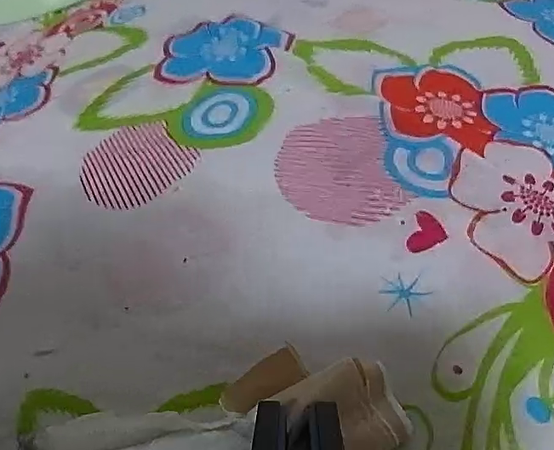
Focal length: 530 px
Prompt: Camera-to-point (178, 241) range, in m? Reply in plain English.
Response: Roughly 0.183 m.

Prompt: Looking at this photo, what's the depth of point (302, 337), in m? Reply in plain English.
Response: Close to 0.153 m.

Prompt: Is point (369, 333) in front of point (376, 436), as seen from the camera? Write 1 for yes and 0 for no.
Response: 0

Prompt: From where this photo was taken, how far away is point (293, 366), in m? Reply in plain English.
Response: Maybe 0.140 m.

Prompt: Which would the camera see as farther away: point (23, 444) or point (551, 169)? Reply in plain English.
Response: Point (551, 169), by depth.

